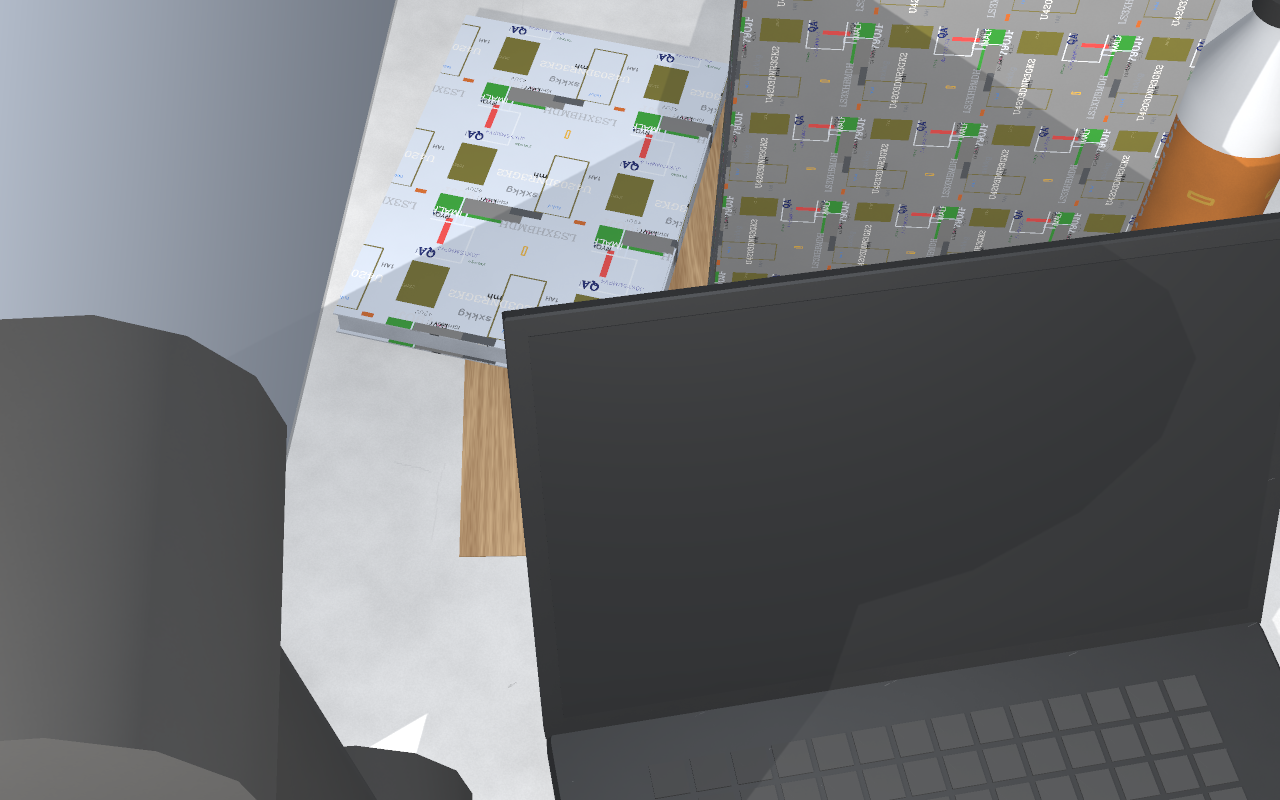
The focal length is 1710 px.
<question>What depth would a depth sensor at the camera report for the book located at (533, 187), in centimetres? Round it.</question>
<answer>98 centimeters</answer>
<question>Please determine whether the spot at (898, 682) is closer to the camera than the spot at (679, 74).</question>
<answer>yes</answer>
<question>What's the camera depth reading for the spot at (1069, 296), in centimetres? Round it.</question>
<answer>72 centimeters</answer>
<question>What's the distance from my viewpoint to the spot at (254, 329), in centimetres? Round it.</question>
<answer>153 centimeters</answer>
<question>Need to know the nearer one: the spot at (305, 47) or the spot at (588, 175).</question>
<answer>the spot at (588, 175)</answer>
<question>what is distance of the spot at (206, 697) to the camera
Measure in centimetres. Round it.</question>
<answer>34 centimeters</answer>
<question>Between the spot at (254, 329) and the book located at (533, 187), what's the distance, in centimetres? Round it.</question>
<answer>63 centimeters</answer>
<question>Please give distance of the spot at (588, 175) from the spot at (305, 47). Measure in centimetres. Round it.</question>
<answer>75 centimeters</answer>
